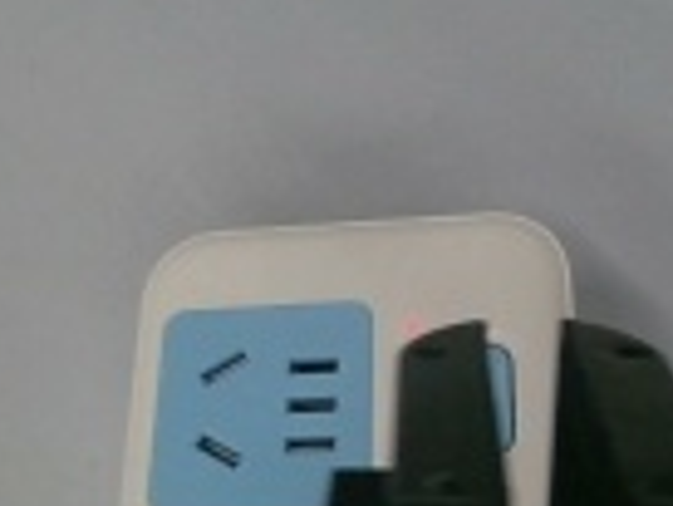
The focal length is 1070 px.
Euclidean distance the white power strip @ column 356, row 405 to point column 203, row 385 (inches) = 1.0
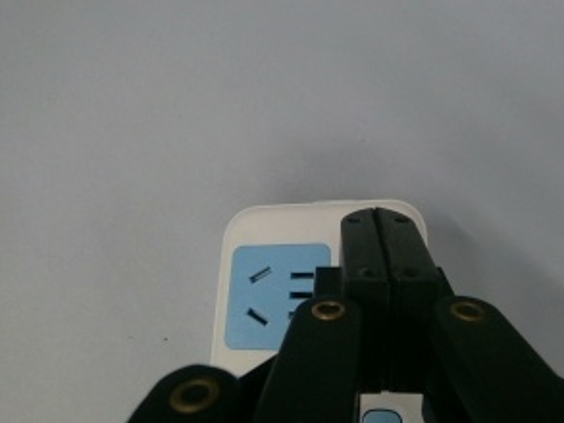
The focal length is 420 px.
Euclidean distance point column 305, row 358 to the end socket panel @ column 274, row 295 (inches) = 3.0
